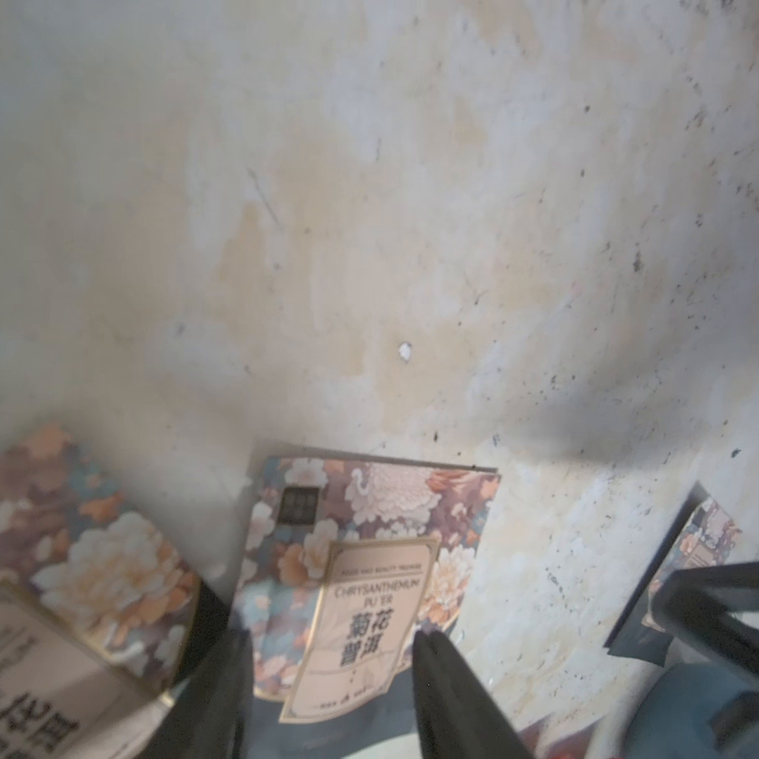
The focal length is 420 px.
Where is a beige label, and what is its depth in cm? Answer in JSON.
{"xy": [376, 583], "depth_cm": 11.7}
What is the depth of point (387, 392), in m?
0.101
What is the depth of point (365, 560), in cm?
11.3
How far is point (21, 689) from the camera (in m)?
0.079
